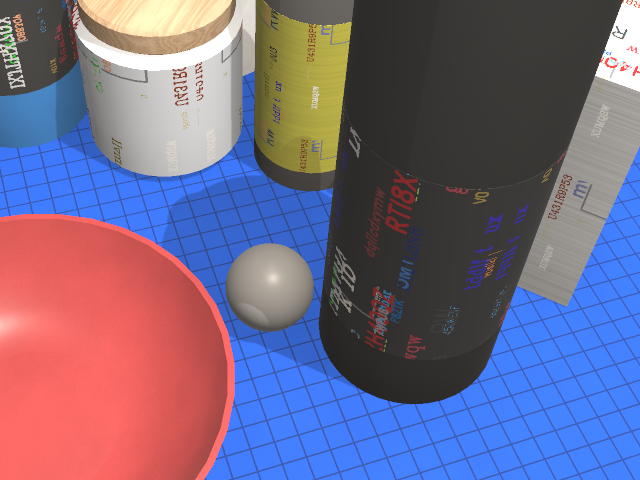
### What's the distance to the ball at [269, 287] from the camera position?
18.1 in

### Of the two, the spot at [426, 465] and the spot at [517, 90], which one is farther back?
the spot at [426, 465]

### camera distance: the spot at [544, 269] less than the spot at [377, 131]?
no

### How far away from the viewer does the spot at [386, 209] sit?
14.7 in

### At what distance from the camera does the spot at [322, 68] appear?
18.9 in

### Based on this photo, what's the distance between the ball at [269, 287] and the spot at [377, 131]?
5.3 in

### Distance from camera to the spot at [293, 67]: does it exceed 9 in?
yes

